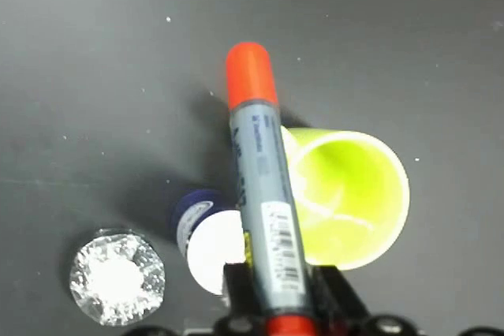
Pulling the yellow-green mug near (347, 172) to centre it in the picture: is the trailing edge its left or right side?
right
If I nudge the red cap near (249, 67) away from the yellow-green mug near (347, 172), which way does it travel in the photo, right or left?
left
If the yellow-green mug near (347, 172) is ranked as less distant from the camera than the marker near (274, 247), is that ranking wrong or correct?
wrong
